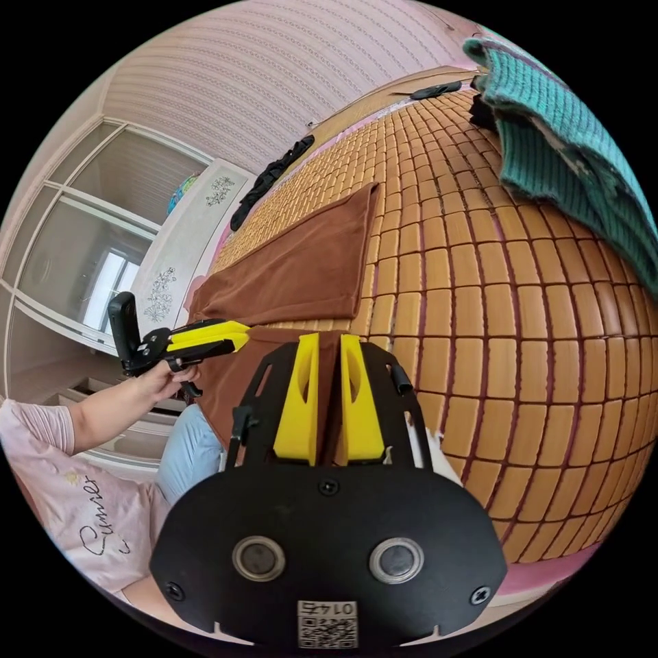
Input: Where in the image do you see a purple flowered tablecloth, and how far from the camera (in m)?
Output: I can't find the purple flowered tablecloth in this picture.
